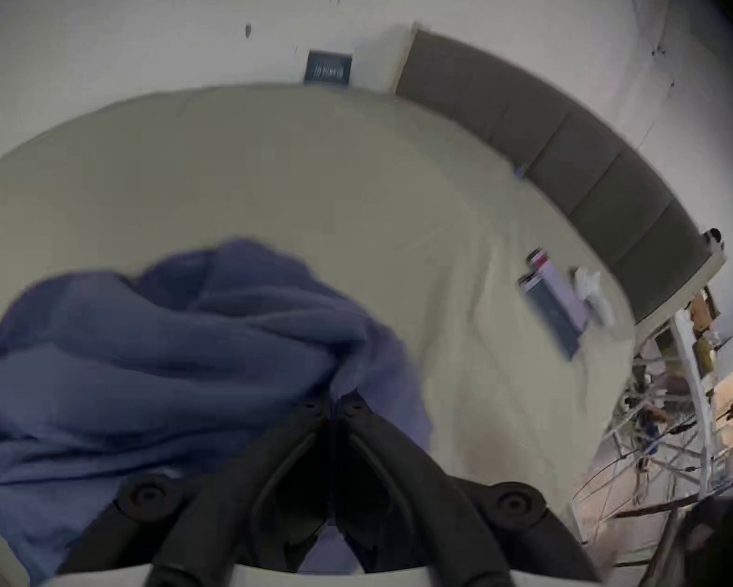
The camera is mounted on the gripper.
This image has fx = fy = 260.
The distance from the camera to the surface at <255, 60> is 56.4 centimeters.
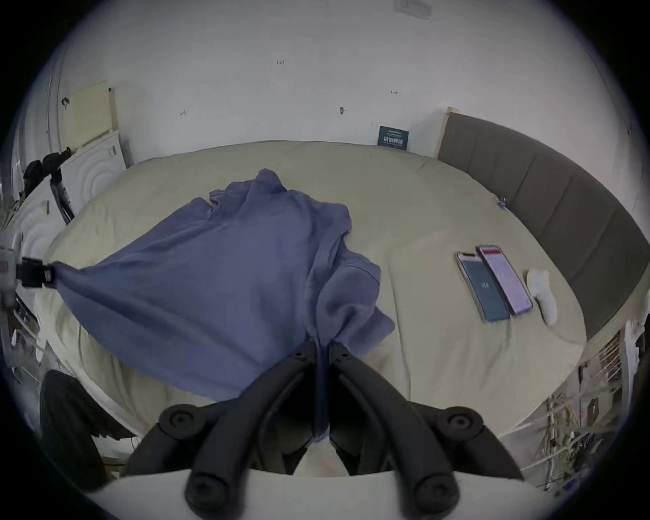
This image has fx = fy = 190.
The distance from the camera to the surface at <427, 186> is 50.0 centimeters.
